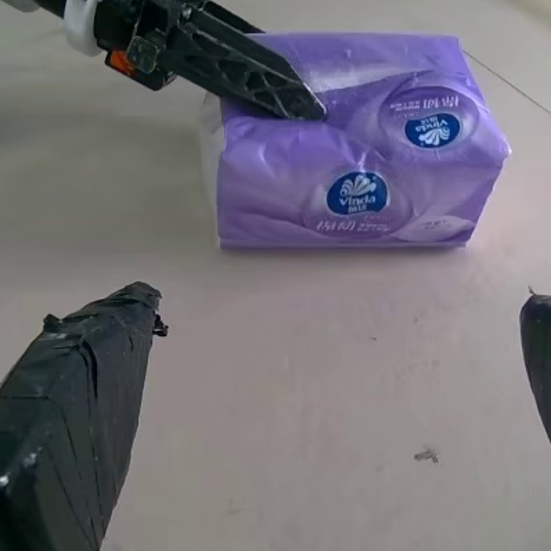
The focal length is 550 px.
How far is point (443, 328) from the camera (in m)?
0.236
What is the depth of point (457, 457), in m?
0.199
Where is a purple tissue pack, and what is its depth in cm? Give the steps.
Pixel: (400, 166)
Edge pixels: (202, 141), (506, 141)
Size in the image = 506 - 202 = 304 px
Real size: about 13.6 cm
Distance = focal length * real size / size in the image = 550 * 13.6 / 304 = 24.6 cm
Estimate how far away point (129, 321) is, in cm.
8.9
